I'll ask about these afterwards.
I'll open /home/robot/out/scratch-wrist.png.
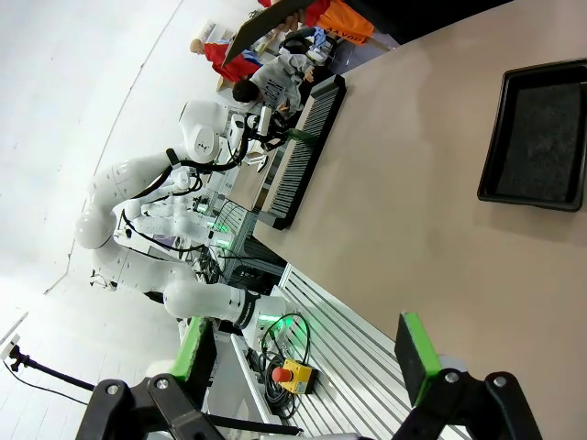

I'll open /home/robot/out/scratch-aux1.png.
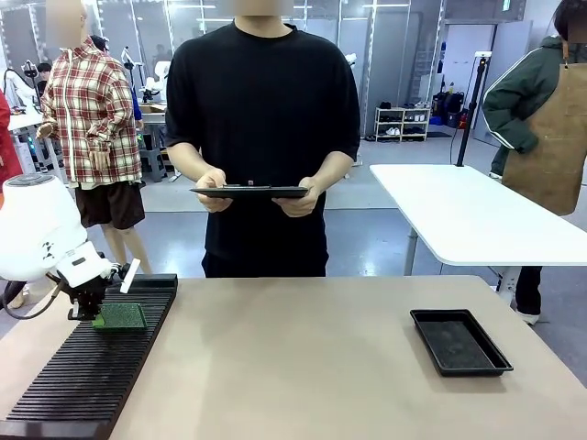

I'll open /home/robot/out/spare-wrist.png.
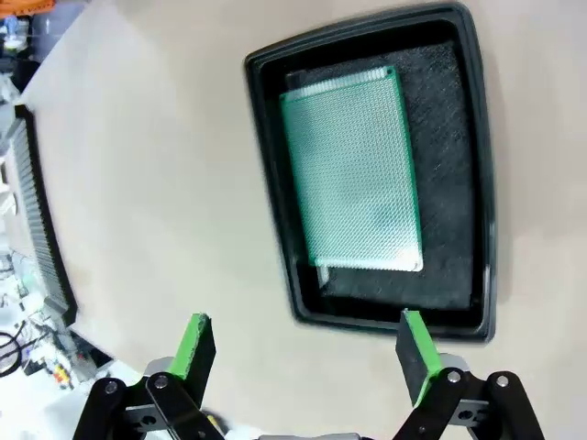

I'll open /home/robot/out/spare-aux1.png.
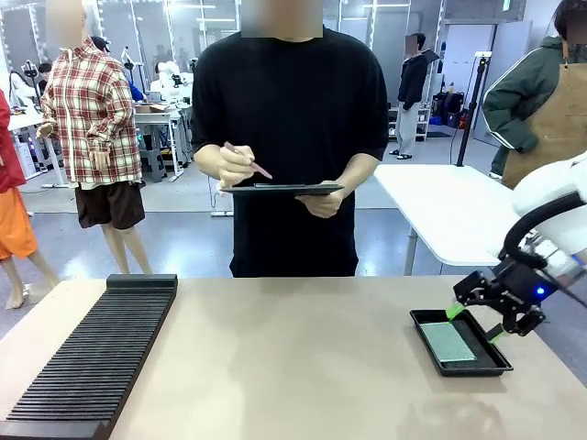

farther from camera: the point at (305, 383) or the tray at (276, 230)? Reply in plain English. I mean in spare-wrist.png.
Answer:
The point at (305, 383) is farther.
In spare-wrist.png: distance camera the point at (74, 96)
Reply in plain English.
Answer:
Looks like 38 centimetres.
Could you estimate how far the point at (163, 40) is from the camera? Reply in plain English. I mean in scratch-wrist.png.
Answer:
Its depth is about 440 centimetres.
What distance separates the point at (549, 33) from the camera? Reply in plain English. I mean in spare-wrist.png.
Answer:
Its depth is about 12 centimetres.
